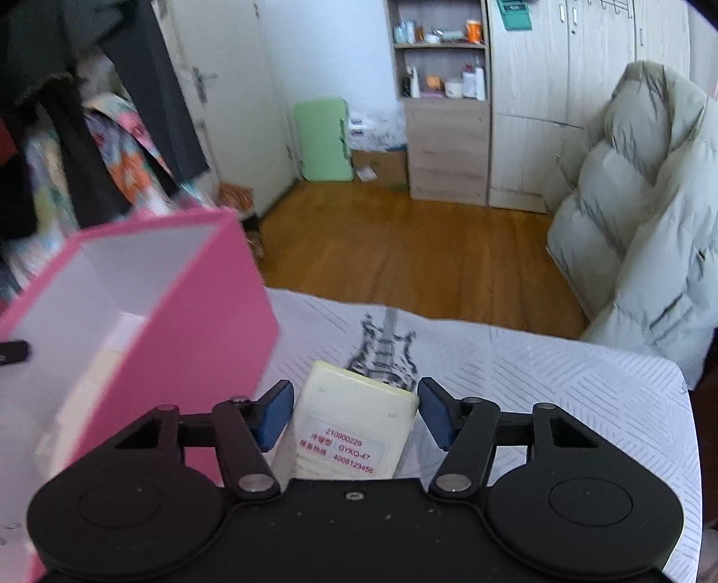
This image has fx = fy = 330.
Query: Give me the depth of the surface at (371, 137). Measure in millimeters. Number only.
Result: 1797
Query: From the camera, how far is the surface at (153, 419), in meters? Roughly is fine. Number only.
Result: 0.08
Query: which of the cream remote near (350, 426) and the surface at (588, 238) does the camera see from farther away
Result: surface at (588, 238)
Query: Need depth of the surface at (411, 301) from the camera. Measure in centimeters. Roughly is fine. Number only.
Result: 131
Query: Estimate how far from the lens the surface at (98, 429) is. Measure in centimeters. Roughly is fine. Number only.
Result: 10
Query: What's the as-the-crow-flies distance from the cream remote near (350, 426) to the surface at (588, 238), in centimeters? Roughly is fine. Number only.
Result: 77
